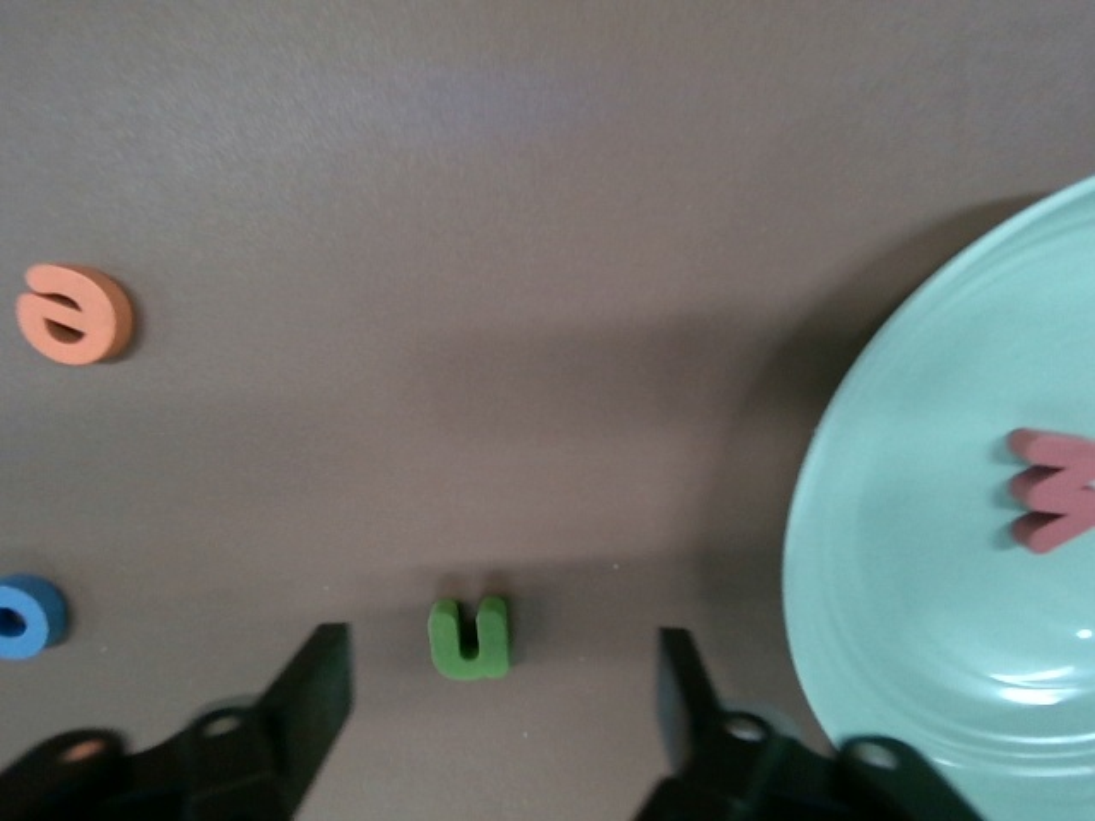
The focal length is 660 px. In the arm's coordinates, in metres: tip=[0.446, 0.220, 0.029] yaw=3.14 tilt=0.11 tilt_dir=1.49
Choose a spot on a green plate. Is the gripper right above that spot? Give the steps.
Green plate: pixel (926, 616)
Going straight down, the gripper lands at: (515, 582)
Gap right in the picture ≈ 0.123 m
Gap up in the picture ≈ -0.011 m
Picture right, in the arm's axes = (cos(yaw), sin(yaw)) = (cos(3.14), sin(3.14)) = (-1.000, 0.002)
Picture up, in the arm's axes = (-sin(yaw), cos(yaw)) = (-0.002, -1.000)
Move = gap right * picture right + gap up * picture up = 0.123 * (-1.000, 0.002) + (-0.011) * (-0.002, -1.000) = (-0.123, 0.011) m
New position = tip + move = (0.446, 0.220) + (-0.123, 0.011) = (0.323, 0.231) m
Length of the move = sqrt((-0.123)^2 + 0.011^2) = 0.123 m
Lined up (within 0.02 m)? 0.123 >= 0.02, so no
